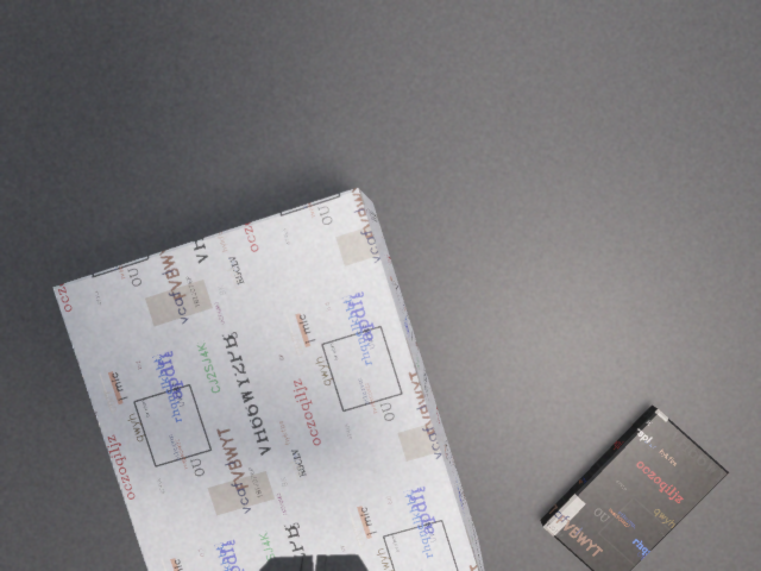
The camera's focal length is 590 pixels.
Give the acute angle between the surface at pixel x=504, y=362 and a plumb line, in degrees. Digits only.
90
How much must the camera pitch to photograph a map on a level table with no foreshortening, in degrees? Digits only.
5
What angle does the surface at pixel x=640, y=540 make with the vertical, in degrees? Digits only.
90
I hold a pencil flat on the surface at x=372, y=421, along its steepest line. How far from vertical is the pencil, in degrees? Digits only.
90
